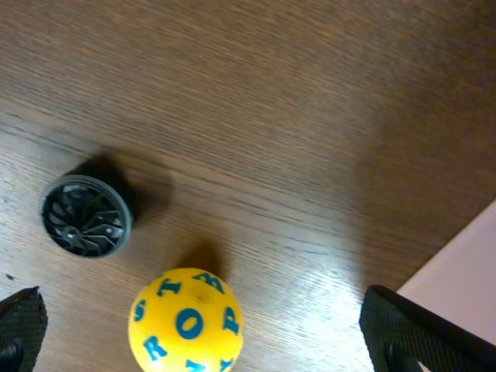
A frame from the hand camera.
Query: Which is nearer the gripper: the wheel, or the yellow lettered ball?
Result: yellow lettered ball
